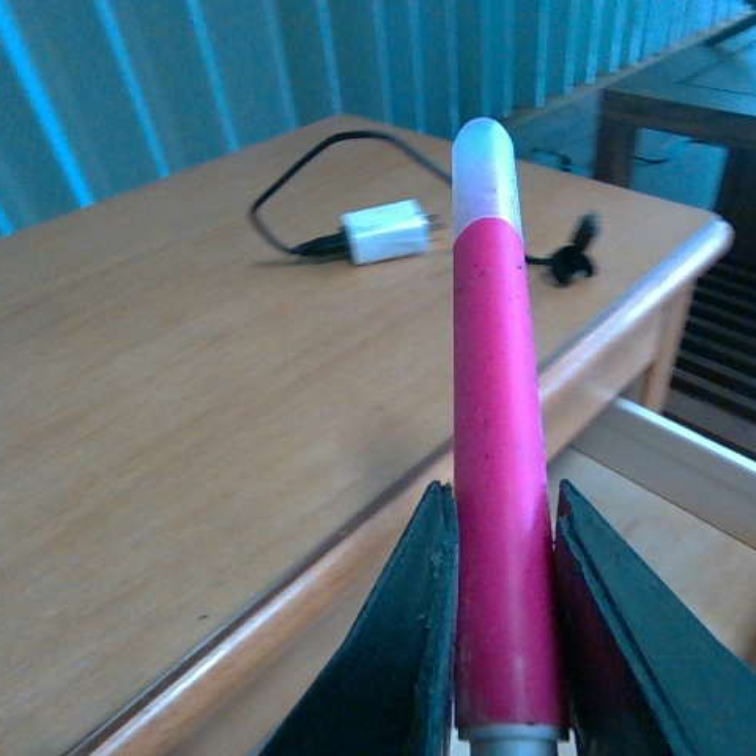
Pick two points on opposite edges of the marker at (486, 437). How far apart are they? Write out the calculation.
Real size ≈ 1.5 cm
Endpoints: (456, 439), (543, 435)
Apparent size = √((543 - 456)² + (439 - 435)²) = 87 px
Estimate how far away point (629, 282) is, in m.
0.349
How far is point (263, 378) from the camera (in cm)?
31.0
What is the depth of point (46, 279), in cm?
40.9
